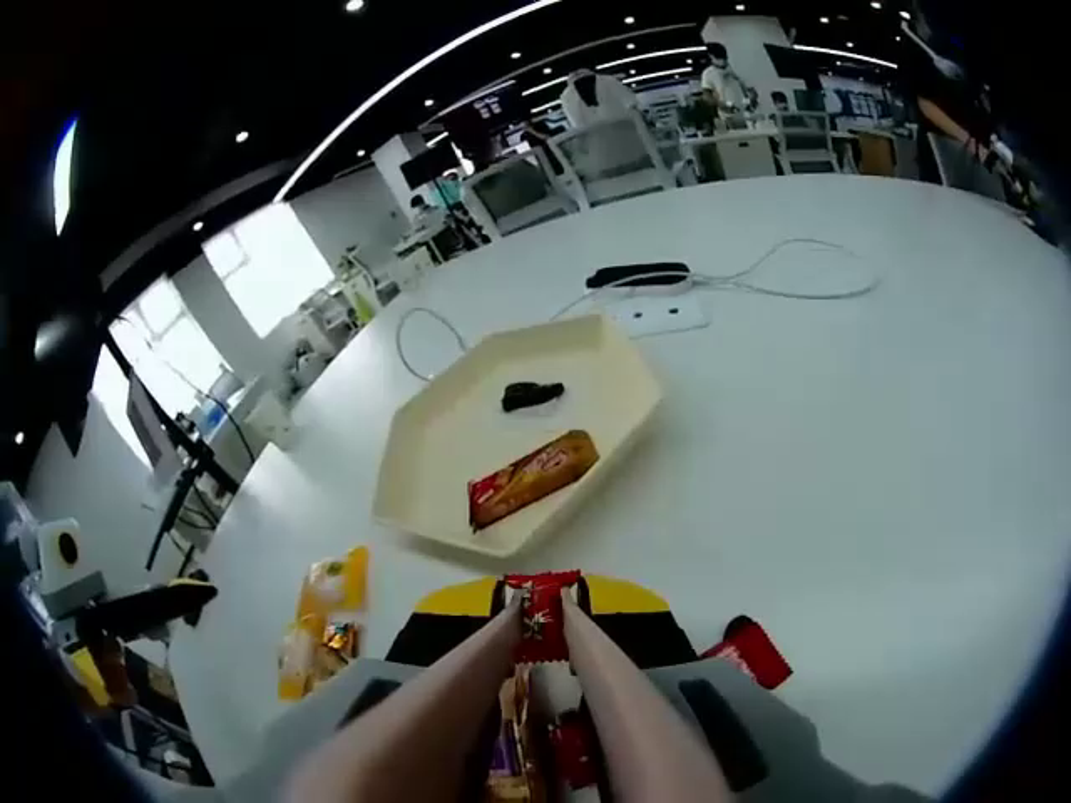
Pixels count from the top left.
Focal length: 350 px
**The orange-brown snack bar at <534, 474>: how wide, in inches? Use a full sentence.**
The estimated width of the orange-brown snack bar at <534, 474> is 1.0 in.

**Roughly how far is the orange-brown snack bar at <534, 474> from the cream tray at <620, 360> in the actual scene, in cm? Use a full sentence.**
The orange-brown snack bar at <534, 474> and the cream tray at <620, 360> sit about 9.7 cm from each other.

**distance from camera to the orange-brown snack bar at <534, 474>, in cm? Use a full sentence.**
In this image, the depth of the orange-brown snack bar at <534, 474> is roughly 19.6 cm.

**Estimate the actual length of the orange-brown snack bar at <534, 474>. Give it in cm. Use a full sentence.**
The longest measurement of the orange-brown snack bar at <534, 474> is around 8.2 cm.

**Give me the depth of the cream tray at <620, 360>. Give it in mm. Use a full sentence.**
The cream tray at <620, 360> sits 233 mm from the camera.

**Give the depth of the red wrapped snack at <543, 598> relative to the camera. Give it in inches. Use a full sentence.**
The estimated depth of the red wrapped snack at <543, 598> from the camera is 3.9 in.

